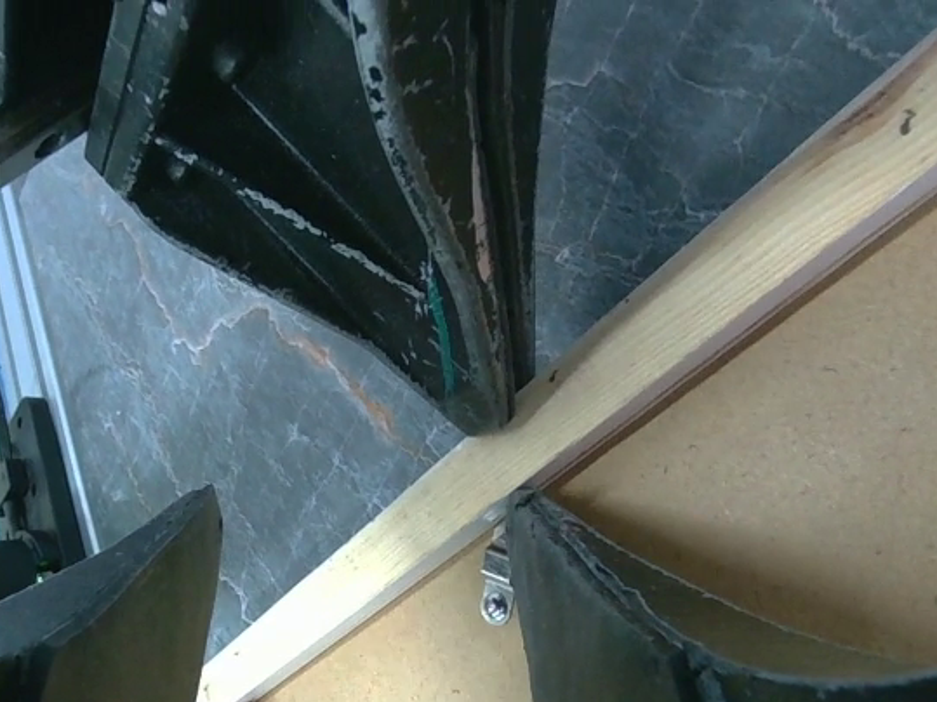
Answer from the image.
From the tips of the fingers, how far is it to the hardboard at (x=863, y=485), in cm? 8.5 cm
